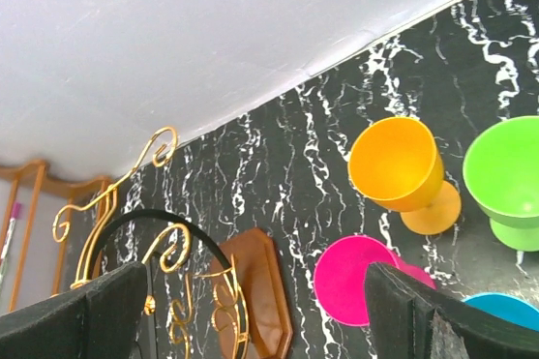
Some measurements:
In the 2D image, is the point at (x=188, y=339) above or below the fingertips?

below

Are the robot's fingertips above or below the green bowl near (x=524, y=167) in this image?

below

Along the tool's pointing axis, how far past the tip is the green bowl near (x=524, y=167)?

~5.7 inches

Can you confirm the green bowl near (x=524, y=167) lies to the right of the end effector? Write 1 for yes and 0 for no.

1

